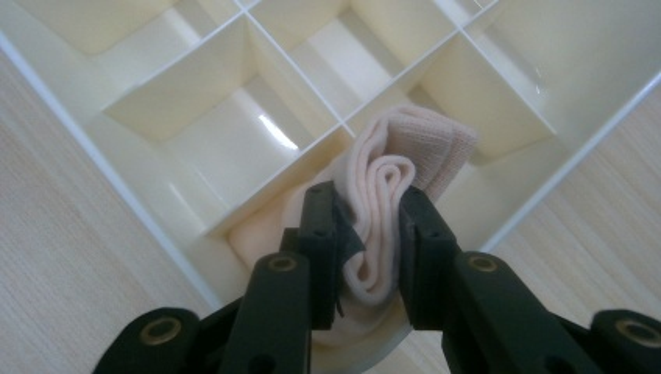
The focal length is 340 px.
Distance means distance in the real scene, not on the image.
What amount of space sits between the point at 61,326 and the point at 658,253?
11.90 inches

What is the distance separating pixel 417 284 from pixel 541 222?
140 mm

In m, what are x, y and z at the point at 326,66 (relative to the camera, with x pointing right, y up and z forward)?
(-0.001, 0.064, 0.178)

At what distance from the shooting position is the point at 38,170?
0.160m

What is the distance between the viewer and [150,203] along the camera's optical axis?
95 millimetres

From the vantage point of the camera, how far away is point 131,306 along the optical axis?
15.5cm

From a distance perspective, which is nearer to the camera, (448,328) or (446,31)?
(448,328)

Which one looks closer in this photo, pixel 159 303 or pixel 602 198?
pixel 159 303

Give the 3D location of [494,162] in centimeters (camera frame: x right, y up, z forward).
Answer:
(8.4, 1.3, 17.0)

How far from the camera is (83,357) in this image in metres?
0.150

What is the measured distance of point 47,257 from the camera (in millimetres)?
155

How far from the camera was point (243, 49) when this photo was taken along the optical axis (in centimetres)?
14.7

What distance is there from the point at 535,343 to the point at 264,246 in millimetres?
116

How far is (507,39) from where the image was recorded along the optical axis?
18.8 cm

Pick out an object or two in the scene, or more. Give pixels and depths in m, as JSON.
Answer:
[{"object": "pink folded cloth", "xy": [398, 194], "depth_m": 0.094}]

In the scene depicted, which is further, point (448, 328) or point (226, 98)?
point (226, 98)

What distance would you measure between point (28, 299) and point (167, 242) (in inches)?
4.74

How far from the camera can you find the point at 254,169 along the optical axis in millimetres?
167
